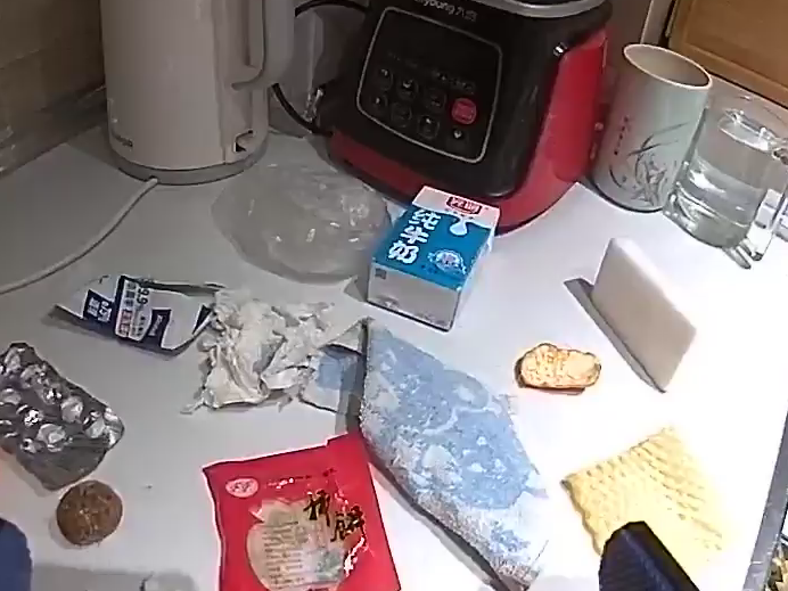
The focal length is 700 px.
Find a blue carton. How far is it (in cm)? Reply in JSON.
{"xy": [429, 255], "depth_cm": 46.9}
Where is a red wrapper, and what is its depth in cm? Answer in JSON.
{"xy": [303, 568], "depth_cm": 35.0}
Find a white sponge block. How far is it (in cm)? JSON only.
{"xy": [632, 296], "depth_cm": 45.9}
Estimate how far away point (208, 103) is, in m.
0.54
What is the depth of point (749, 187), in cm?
52.1
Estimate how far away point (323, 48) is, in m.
0.61
